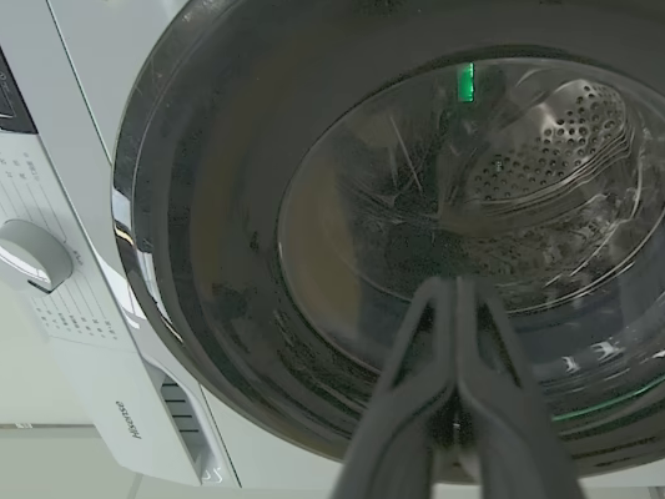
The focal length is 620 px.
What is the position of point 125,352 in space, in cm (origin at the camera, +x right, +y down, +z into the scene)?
(-16.4, 8.3, 53.4)

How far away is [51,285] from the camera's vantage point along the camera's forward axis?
1.643 feet

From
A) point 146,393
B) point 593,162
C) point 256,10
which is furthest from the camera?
point 146,393

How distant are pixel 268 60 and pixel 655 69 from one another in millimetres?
190

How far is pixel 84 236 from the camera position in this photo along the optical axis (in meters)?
0.47

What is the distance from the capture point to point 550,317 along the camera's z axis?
19.19 inches

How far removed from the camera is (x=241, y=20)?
0.990 feet

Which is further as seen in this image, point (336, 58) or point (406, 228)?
point (406, 228)

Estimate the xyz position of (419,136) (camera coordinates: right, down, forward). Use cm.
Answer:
(5.3, -6.9, 37.7)

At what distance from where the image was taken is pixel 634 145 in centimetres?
36.7

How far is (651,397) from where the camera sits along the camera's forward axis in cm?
45.0

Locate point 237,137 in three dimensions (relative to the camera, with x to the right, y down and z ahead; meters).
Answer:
(-0.048, -0.058, 0.339)

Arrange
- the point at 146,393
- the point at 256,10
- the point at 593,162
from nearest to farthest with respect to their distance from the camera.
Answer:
the point at 256,10 < the point at 593,162 < the point at 146,393

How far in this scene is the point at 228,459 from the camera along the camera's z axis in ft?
1.94

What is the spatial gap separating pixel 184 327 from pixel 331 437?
155 millimetres

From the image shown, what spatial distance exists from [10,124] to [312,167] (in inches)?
8.08

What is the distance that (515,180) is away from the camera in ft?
1.38

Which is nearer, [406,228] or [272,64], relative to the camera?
[272,64]

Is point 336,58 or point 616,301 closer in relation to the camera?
point 336,58

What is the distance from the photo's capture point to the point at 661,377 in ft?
1.45

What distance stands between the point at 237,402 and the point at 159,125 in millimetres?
234

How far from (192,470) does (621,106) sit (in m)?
0.50
